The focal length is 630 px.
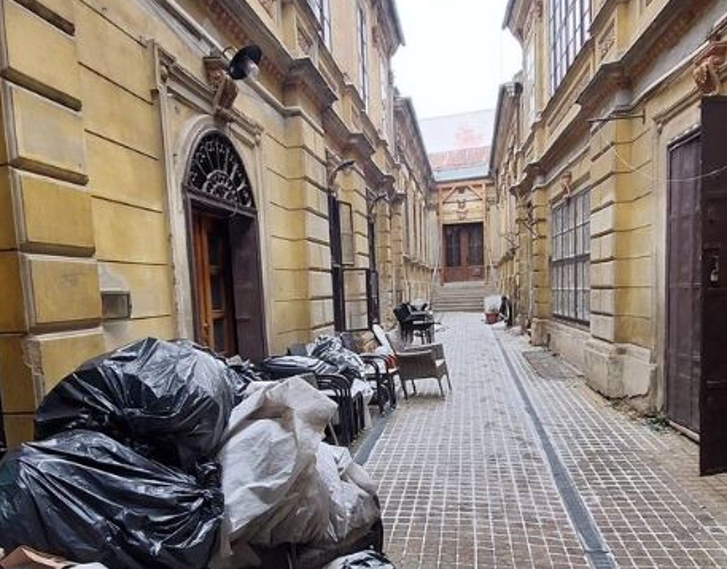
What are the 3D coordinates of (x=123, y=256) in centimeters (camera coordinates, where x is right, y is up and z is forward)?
(-166, 16, 433)

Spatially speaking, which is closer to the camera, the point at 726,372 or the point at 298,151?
the point at 726,372

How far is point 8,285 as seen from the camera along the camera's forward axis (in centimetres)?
315

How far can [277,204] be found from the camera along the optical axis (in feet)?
25.3

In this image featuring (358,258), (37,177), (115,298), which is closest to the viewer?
(37,177)

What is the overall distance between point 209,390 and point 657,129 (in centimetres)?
651

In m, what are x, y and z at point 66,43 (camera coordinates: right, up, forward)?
(-1.65, 1.29, 3.69)

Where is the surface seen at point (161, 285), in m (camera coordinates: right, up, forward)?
(-1.57, -0.04, 4.85)

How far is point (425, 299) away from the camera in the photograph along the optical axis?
27.5 meters

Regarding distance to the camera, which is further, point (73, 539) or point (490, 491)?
point (490, 491)

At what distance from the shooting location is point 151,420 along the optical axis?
97.5 inches

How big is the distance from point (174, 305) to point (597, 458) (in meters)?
3.98

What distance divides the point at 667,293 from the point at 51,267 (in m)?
6.15

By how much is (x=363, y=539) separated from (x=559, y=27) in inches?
467

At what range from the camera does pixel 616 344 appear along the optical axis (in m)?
8.19

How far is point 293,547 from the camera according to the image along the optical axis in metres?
2.56

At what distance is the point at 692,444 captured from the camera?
237 inches

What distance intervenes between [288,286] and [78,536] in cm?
583

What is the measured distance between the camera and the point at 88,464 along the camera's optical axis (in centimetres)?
220

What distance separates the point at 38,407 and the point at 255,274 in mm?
4058

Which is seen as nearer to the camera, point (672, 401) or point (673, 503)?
point (673, 503)

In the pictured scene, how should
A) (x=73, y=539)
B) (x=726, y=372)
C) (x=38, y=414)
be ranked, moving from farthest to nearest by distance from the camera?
(x=726, y=372), (x=38, y=414), (x=73, y=539)

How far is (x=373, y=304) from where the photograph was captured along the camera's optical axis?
13.9m
